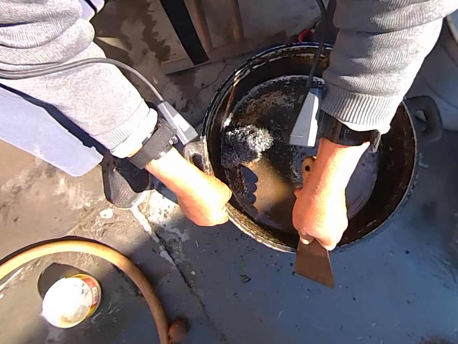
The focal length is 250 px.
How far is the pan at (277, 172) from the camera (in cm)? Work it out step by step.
Opposite edges: (212, 96), (395, 216)
Actual size: about 42.3 cm
Size in pixels = sqrt((395 - 212)^2 + (216 - 96)^2) = 219 px
Depth = focal length * actual size / size in pixels = 250 * 42.3 / 219 = 48.3 cm
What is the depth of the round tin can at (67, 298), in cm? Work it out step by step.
Opposite edges: (42, 301), (100, 301)
Actual size: about 13.5 cm
Size in pixels = 100 - 42 = 58 px
Depth = focal length * actual size / size in pixels = 250 * 13.5 / 58 = 58.2 cm
